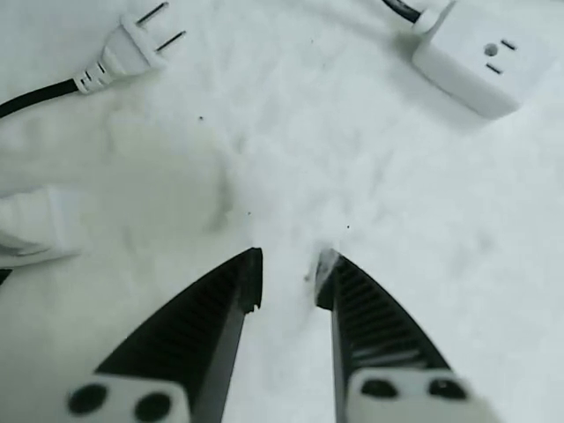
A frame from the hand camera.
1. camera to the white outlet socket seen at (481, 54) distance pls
I'd estimate 16.2 centimeters.
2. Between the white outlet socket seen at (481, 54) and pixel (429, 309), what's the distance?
I get 10.9 centimeters.
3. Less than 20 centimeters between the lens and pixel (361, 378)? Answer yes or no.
Yes
